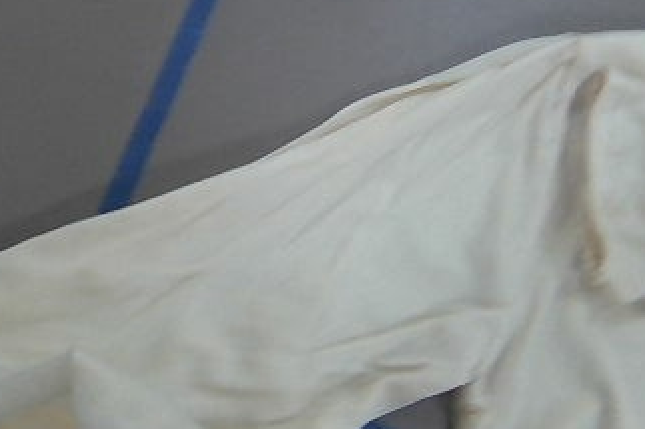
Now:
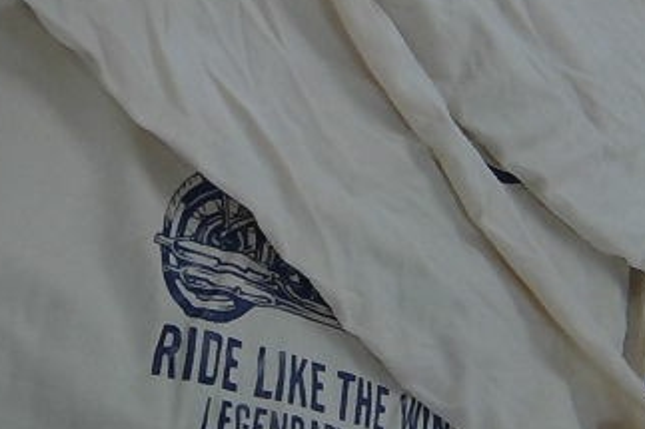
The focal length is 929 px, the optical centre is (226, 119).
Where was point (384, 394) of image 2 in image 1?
out of view
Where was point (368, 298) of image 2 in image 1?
out of view
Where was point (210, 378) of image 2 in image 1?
out of view
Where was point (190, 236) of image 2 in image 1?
out of view
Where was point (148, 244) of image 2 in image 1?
out of view
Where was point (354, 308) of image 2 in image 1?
out of view
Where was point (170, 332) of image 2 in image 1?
out of view
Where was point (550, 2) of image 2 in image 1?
out of view
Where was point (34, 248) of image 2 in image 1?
out of view
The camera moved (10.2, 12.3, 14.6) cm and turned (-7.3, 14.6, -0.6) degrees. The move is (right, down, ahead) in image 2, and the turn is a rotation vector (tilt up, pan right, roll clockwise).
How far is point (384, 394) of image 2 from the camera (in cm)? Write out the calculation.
In image 1: out of view, so can't triangulate
Estimated depth: about 35.2 cm
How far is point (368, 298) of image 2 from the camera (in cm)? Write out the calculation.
In image 1: out of view, so can't triangulate
Estimated depth: about 34.5 cm
